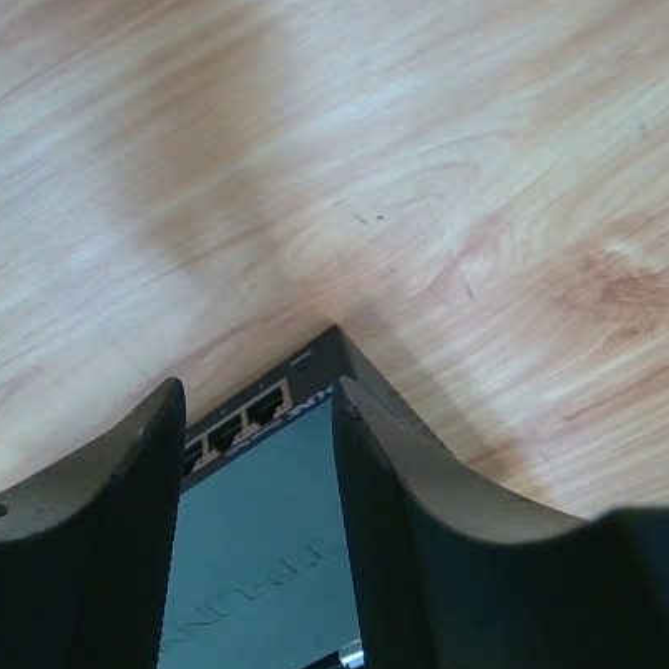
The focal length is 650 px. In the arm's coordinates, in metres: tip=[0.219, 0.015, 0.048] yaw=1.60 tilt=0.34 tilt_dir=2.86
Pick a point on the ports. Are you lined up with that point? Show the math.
Ports: at (234, 424)
Going straight down, the gripper lands at: (246, 318)
Gap right in the picture ≈ -0.004 m
Gap up in the picture ≈ -0.028 m
Picture right, in the arm's axes = (cos(yaw), sin(yaw)) = (cos(1.60), sin(1.60)) = (-0.029, 1.000)
Picture up, in the arm's axes = (-sin(yaw), cos(yaw)) = (-1.000, -0.029)
Move = gap right * picture right + gap up * picture up = -0.004 * (-0.029, 1.000) + (-0.028) * (-1.000, -0.029) = (0.028, -0.003) m
Goal = tip + move = (0.219, 0.015) + (0.028, -0.003) = (0.247, 0.012) m
Length of the move = sqrt(0.028^2 + (-0.003)^2) = 0.028 m
Lined up (within 0.02 m)? 0.028 >= 0.02, so no
